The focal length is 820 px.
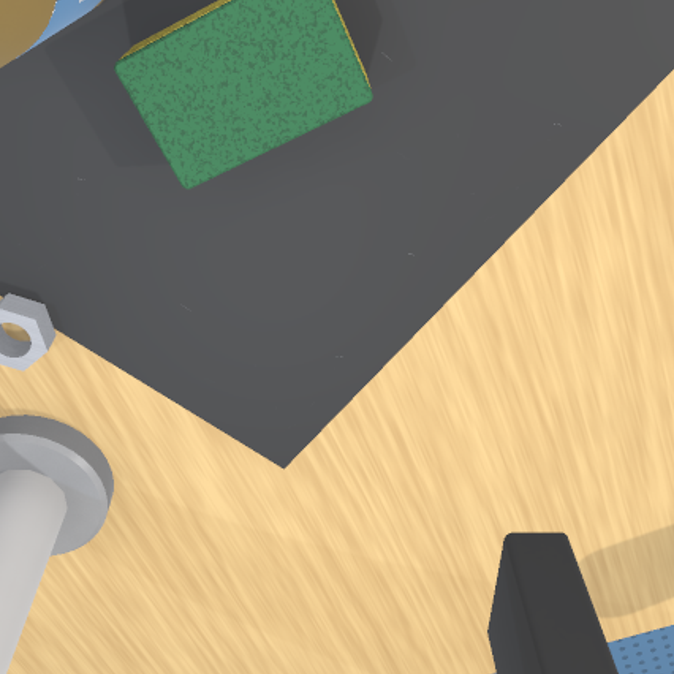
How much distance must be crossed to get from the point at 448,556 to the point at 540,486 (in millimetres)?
75

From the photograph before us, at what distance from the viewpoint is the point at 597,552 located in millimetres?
514

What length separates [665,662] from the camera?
1772 mm

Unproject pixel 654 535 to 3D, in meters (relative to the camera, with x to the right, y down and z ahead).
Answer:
(0.196, 0.123, 0.508)

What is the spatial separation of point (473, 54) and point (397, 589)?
0.329 metres

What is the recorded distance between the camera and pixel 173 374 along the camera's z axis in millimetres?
440

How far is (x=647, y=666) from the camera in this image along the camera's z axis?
177.8 cm

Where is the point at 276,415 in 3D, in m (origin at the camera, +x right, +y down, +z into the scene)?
(-0.034, 0.044, 0.455)

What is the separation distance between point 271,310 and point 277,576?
19.1 centimetres

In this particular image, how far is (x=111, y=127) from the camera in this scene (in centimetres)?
37.4

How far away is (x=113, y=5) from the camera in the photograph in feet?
1.146

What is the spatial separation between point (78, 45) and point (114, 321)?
137 mm

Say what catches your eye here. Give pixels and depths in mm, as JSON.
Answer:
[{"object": "nut", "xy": [8, 345], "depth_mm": 419}, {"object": "sponge", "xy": [246, 73], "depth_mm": 328}]

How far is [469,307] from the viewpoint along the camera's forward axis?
1.399ft

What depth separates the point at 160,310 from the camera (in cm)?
42.1
